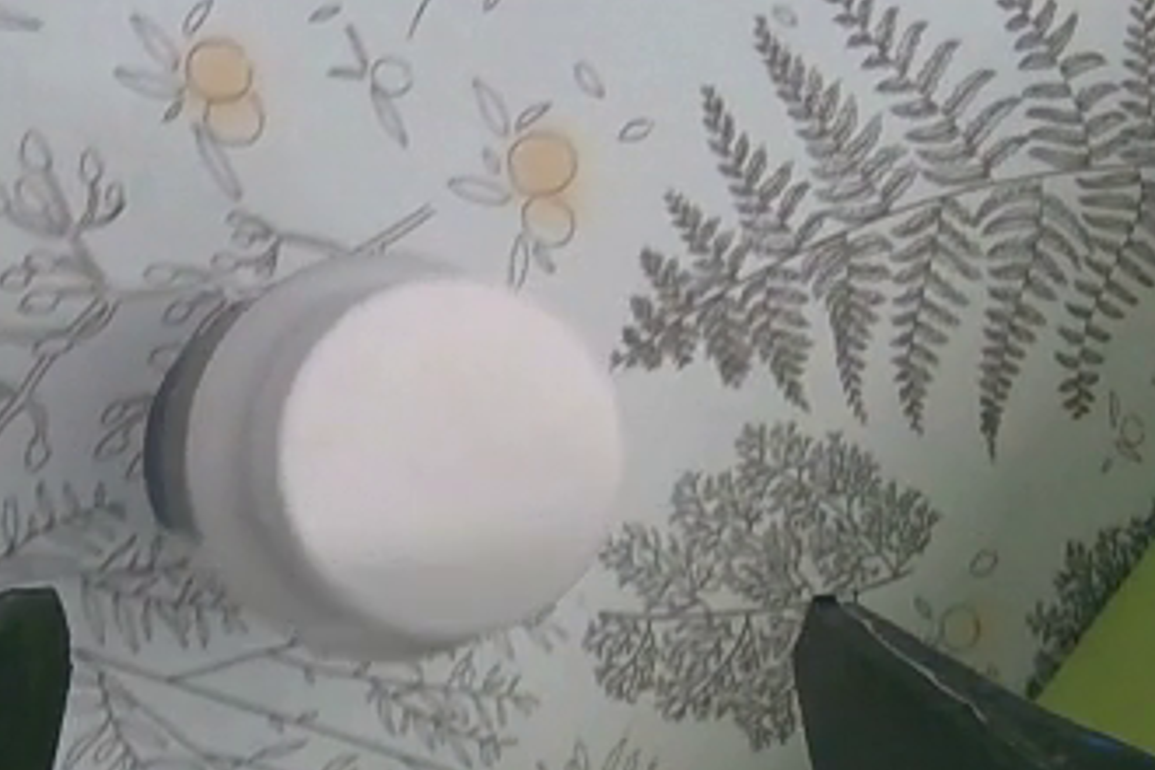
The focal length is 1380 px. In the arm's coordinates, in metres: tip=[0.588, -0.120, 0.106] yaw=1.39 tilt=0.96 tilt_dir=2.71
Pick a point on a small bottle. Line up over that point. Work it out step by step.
Small bottle: pixel (407, 470)
Where the gripper would land: (432, 630)
Gap right in the picture ≈ -0.005 m
Gap up in the picture ≈ 0.017 m
Picture right, in the arm's axes = (cos(yaw), sin(yaw)) = (cos(1.39), sin(1.39)) = (0.180, 0.984)
Picture up, in the arm's axes = (-sin(yaw), cos(yaw)) = (-0.984, 0.180)
Move = gap right × picture right + gap up × picture up = -0.005 × (0.180, 0.984) + 0.017 × (-0.984, 0.180) = (-0.018, -0.002) m
New position = tip + move = (0.588, -0.120) + (-0.018, -0.002) = (0.570, -0.122) m
Length of the move = √((-0.018)² + (-0.002)²) = 0.018 m
Lined up already (within 0.02 m)? 0.018 < 0.02, so yes
